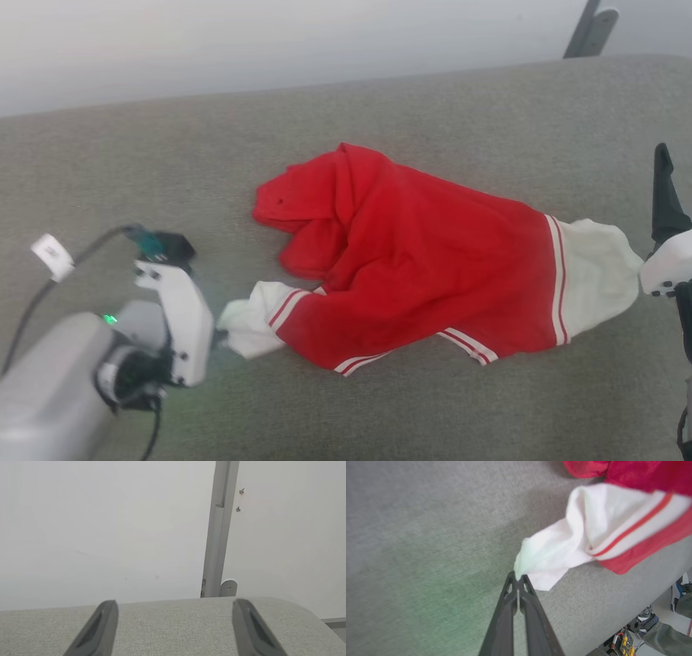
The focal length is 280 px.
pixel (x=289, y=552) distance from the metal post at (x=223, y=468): 10.8 inches.
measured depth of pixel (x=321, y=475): 23.2 inches.
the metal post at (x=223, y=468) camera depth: 21.2 inches.
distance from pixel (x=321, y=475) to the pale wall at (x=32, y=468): 21.9 inches.
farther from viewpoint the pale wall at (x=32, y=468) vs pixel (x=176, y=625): The pale wall at (x=32, y=468).
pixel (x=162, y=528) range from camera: 21.3 inches.
